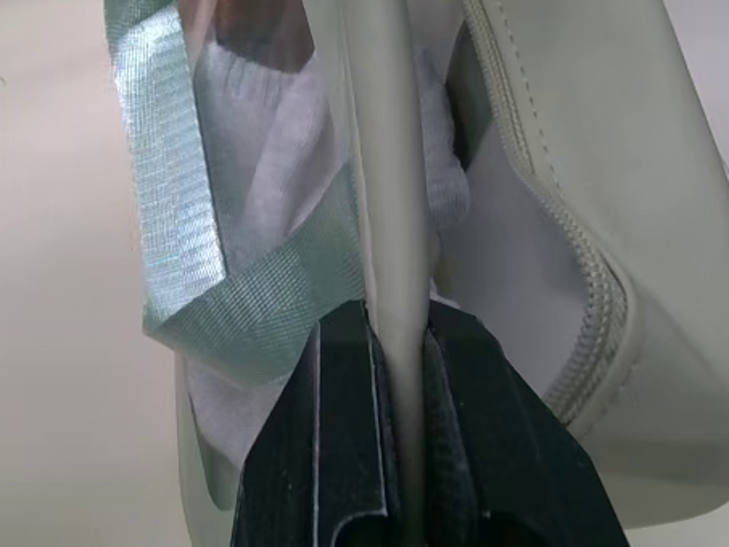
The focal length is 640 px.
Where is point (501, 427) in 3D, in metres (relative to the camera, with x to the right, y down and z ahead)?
(0.014, 0.016, 0.066)

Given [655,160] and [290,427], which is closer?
[290,427]

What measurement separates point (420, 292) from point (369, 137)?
0.072 ft

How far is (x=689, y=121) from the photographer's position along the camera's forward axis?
0.407ft

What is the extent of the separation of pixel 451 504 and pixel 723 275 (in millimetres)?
72

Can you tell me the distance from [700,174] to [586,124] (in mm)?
23

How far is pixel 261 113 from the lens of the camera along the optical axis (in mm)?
167

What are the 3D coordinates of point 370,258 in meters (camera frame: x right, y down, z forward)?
(0.001, -0.002, 0.083)

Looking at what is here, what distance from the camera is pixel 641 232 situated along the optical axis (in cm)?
11.0

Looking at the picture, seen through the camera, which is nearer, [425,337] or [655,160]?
[425,337]

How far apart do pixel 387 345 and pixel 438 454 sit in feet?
0.048

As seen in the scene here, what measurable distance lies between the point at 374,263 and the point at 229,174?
8.9cm

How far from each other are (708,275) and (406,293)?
0.060 meters

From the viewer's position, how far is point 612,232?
108 millimetres

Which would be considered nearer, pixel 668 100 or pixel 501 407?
pixel 501 407

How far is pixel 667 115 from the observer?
12.3 centimetres

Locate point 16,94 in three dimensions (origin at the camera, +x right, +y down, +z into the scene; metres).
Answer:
(-0.142, -0.074, 0.250)

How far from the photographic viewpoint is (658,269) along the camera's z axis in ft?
0.347

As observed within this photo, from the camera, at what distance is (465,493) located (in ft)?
0.206

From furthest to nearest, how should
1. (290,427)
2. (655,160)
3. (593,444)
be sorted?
(655,160), (593,444), (290,427)

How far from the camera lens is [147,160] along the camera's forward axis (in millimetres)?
160

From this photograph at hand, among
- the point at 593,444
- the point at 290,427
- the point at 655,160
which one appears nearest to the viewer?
the point at 290,427

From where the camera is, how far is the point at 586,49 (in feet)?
0.411
